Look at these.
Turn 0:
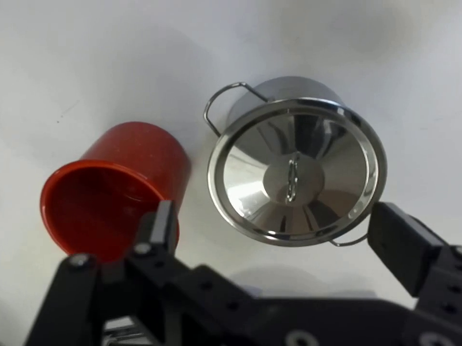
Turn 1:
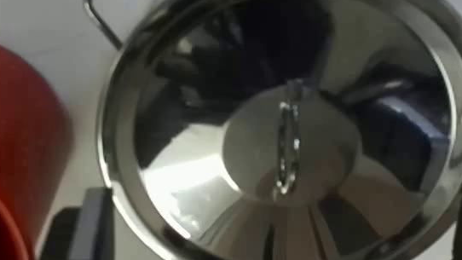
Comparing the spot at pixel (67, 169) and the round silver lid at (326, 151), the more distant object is the spot at pixel (67, 169).
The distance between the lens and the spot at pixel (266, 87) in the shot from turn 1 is 159 mm.
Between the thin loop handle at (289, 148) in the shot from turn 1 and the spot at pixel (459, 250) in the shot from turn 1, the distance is 51 mm.
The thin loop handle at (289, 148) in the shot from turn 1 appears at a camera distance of 166 mm.
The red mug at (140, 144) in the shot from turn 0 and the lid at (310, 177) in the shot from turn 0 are 115 mm apart.
